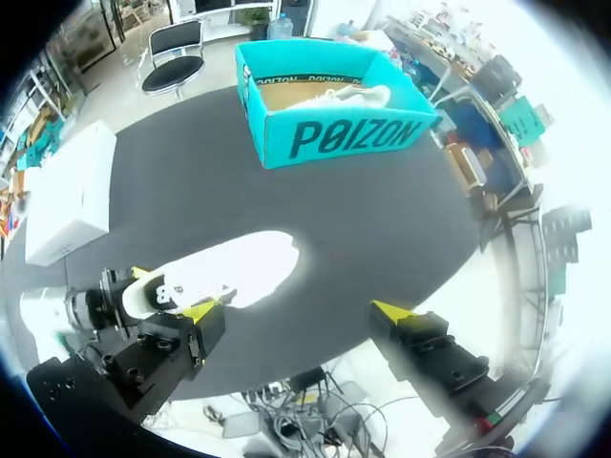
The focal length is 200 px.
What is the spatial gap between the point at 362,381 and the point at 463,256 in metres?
0.979

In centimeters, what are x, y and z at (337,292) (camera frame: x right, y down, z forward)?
(7.1, 11.4, 35.9)

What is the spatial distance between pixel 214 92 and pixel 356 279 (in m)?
0.596

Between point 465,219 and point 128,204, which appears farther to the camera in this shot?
point 465,219

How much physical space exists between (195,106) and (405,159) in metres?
0.583

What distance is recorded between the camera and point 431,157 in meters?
0.497

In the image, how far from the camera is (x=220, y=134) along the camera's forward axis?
39.6 cm

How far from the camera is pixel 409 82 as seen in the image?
0.356m

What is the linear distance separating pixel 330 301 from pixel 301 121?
1.027 feet

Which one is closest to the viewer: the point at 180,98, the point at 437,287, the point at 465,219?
the point at 437,287

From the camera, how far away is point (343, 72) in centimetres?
46.3

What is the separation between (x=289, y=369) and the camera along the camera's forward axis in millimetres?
310

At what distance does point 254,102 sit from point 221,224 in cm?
22.5

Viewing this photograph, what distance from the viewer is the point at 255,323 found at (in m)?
0.321

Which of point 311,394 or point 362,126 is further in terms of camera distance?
point 311,394

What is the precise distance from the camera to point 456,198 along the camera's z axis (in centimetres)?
48.4

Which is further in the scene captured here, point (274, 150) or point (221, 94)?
point (221, 94)

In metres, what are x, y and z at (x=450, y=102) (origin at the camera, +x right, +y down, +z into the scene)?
(1.783, -1.526, 1.502)

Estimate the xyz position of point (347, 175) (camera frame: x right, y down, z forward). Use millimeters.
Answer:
(104, -123, 421)

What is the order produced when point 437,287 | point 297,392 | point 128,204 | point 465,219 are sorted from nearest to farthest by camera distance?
point 128,204 < point 437,287 < point 465,219 < point 297,392

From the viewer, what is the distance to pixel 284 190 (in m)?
0.388

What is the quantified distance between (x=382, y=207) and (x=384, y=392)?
4.310 ft

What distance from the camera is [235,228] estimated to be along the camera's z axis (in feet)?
1.162
